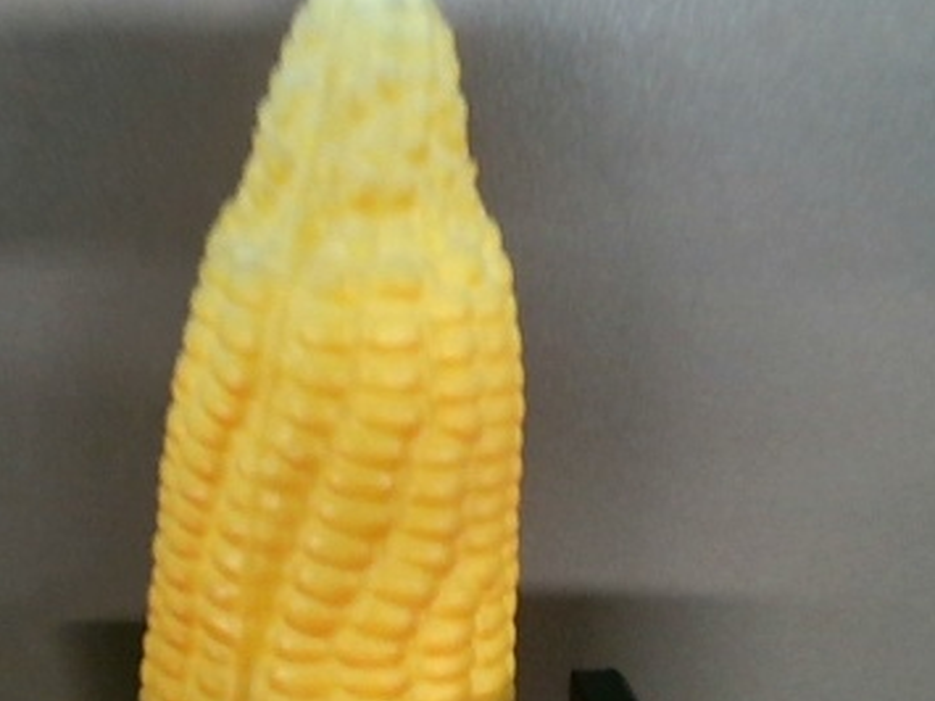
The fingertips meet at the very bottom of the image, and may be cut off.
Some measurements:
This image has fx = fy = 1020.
<question>From the wrist cam's point of view, where is the yellow-orange corn cob near <330, 607> relative to the gripper's aim, horizontally and vertically, in cm? Round it. Just the number. Positive means left and up.</question>
<answer>(-1, 3)</answer>
<question>Guess how far the yellow-orange corn cob near <330, 607> is from the lens. Give it in cm. Round it. Just the number.</question>
<answer>11</answer>
